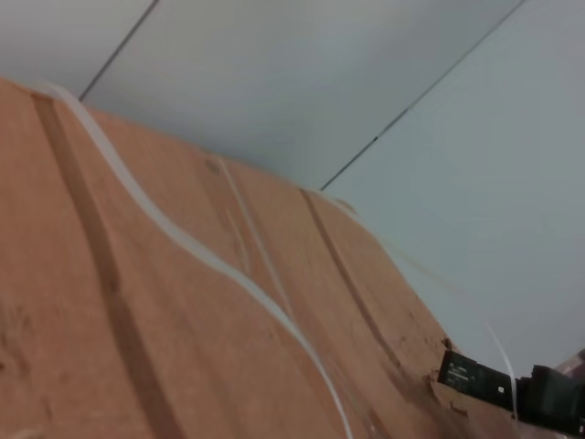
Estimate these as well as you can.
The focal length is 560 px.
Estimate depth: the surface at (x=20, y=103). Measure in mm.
349
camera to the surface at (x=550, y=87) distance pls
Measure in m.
0.684
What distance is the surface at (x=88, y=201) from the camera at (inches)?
12.9
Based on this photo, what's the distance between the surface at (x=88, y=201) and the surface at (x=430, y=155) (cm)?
53.5
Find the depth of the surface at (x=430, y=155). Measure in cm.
75.7
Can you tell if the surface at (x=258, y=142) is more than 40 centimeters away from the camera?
Yes
